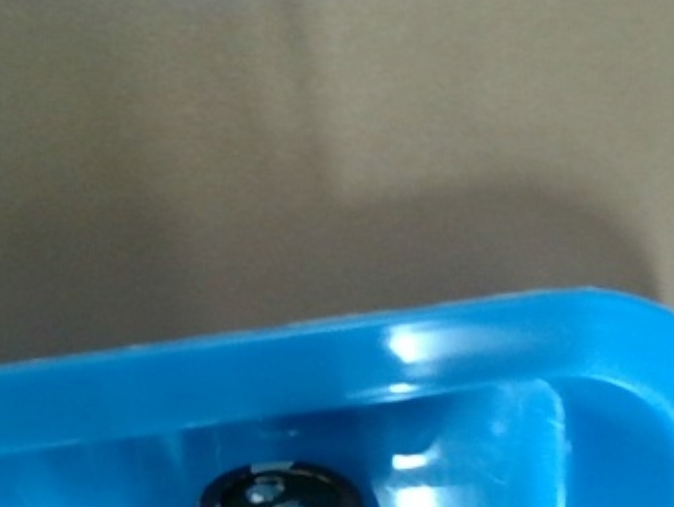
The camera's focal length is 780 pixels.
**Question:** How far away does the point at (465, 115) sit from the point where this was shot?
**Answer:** Approximately 143 mm.

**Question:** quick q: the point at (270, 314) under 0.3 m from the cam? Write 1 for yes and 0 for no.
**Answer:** 1

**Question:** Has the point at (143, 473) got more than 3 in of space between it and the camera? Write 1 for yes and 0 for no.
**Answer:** 1

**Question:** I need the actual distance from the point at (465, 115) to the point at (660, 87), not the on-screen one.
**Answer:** Approximately 36 mm.

